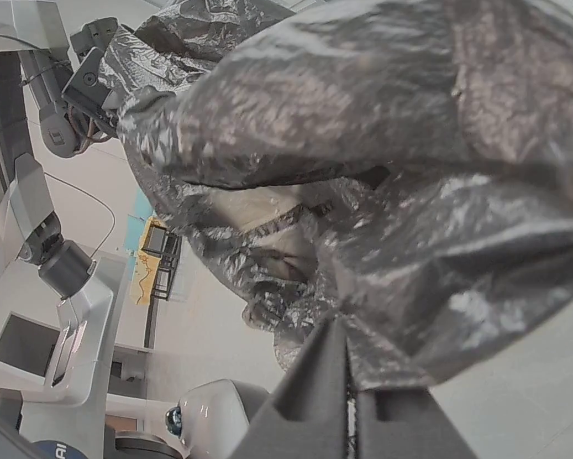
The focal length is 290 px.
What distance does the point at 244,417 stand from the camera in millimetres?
333

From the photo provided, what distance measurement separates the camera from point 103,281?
0.44 metres

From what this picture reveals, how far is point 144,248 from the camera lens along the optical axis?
3.19 meters

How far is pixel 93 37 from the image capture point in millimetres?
233

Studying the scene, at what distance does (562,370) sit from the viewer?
7.77 inches

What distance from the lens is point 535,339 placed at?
231 millimetres

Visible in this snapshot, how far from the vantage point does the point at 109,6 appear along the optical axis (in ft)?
9.25

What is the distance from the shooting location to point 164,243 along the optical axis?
11.378ft

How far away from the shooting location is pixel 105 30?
24.1cm
